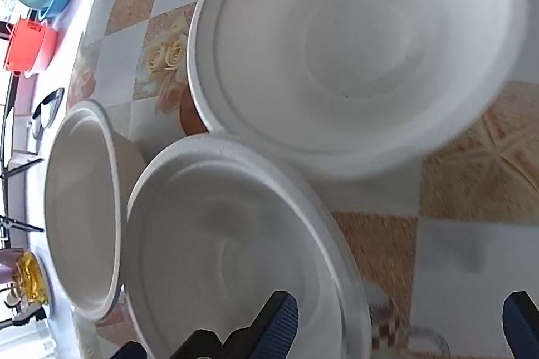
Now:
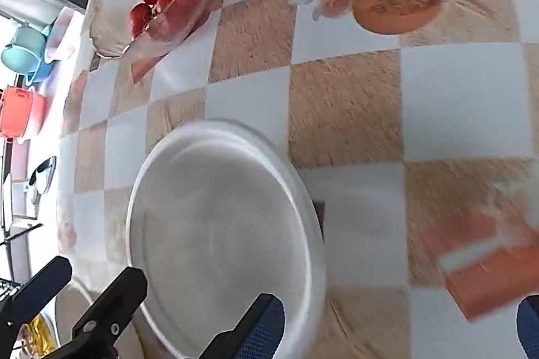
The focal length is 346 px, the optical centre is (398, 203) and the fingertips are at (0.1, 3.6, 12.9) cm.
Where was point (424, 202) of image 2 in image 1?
out of view
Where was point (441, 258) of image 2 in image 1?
out of view
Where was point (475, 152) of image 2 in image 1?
out of view
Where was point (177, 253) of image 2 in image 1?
[262, 30]
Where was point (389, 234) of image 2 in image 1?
out of view
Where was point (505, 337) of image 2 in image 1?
out of view
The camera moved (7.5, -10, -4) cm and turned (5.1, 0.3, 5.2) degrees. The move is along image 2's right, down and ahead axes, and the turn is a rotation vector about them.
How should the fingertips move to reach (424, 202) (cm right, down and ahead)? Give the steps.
Match in image 1: out of view, so can't triangulate
Estimated depth ≈ 19.5 cm
Right of the camera = (x - centre x) * depth / focal length = (424 - 398) * 19.5 / 346 = 1.5 cm
Down from the camera = (y - centre y) * depth / focal length = (202 - 203) * 19.5 / 346 = -0.1 cm
Offset = (right, down, depth) - fingertips = (1.5, -0.1, 19.5) - (0.1, 3.6, 12.9) = (1.4, -3.7, 6.6) cm
Would closing now pinch that exact spot? no
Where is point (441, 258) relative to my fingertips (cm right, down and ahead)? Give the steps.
Match in image 1: out of view, so can't triangulate
Estimated depth ≈ 19.3 cm
Right of the camera = (x - centre x) * depth / focal length = (441 - 398) * 19.3 / 346 = 2.4 cm
Down from the camera = (y - centre y) * depth / focal length = (258 - 203) * 19.3 / 346 = 3.1 cm
Offset = (right, down, depth) - fingertips = (2.4, 3.1, 19.3) - (0.1, 3.6, 12.9) = (2.3, -0.5, 6.4) cm
Would closing now pinch that exact spot? no
